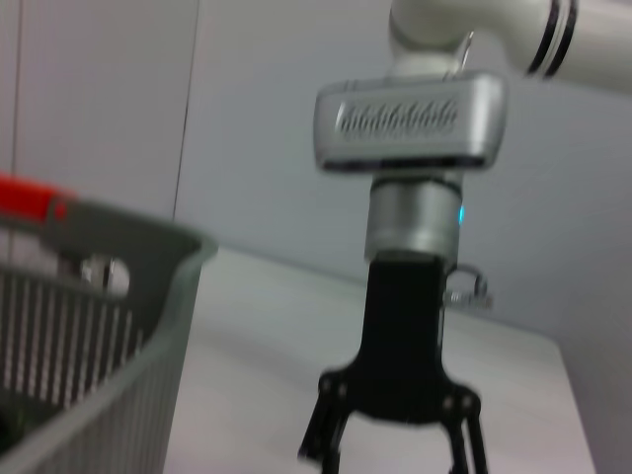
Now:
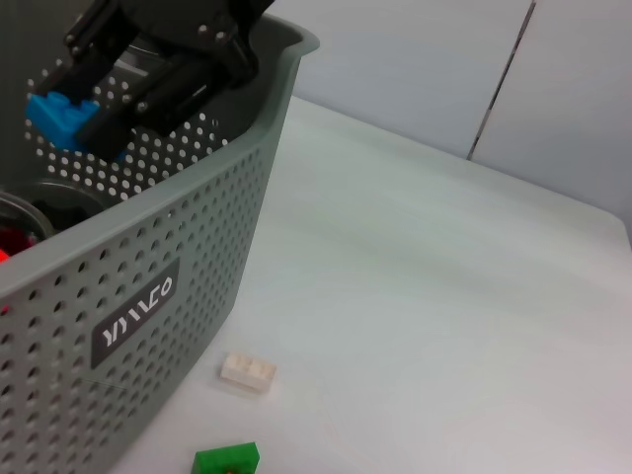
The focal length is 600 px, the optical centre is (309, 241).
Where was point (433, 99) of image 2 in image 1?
[360, 242]
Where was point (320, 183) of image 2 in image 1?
[254, 342]
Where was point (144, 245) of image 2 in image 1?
out of view
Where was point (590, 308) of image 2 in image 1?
[528, 447]
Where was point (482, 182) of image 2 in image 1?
hidden
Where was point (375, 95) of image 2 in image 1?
[306, 242]
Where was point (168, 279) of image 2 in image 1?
out of view
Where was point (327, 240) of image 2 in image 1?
[261, 407]
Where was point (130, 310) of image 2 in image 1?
out of view
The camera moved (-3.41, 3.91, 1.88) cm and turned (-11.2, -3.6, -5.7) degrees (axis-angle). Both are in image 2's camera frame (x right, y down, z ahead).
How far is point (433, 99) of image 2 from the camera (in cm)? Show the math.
In image 1: (360, 242)
Lens distortion: small
Without the rotation = (360, 242) rotated by (11.2, 3.6, 5.7) degrees = (405, 130)
Shift in y = 130 - 99 = 31 px
Pixels from centre = 130 - 241 = -111 px
Depth = (focal length * move down - pixels from centre * move ahead) / shift = (600 * 3.91 - (-111) * 1.88) / 31 = (2346 - (-208.68)) / 31 = 2554.68 / 31 = 82.4 cm
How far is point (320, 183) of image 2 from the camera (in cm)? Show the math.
In image 1: (254, 342)
Lens distortion: small
Without the rotation = (254, 342) rotated by (11.2, 3.6, 5.7) degrees = (289, 220)
Shift in y = 220 - 183 = 37 px
Pixels from centre = 220 - 241 = -21 px
Depth = (focal length * move down - pixels from centre * move ahead) / shift = (600 * 3.91 - (-21) * 1.88) / 37 = (2346 - (-39.48)) / 37 = 2385.48 / 37 = 64.5 cm
